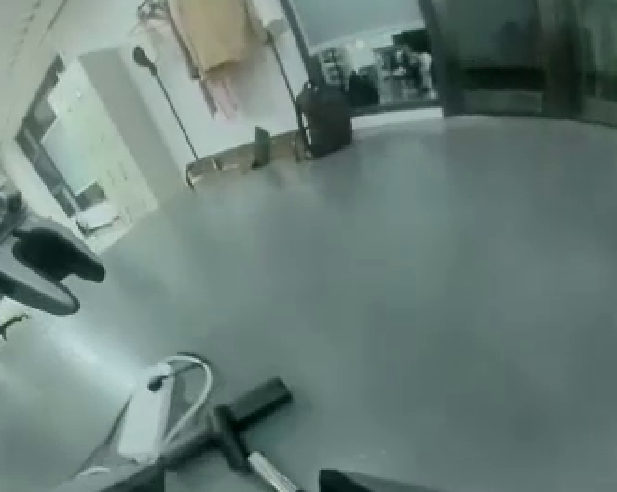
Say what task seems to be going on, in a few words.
Vacuuming the floor
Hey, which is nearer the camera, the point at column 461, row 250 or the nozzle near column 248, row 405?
The nozzle near column 248, row 405.
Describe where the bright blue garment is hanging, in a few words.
The hanging garment is tan, not blue.
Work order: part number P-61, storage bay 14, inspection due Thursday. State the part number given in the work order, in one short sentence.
The part number is P-61.
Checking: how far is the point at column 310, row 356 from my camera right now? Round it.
Roughly 55 centimeters.
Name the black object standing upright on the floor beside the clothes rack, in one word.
Bag
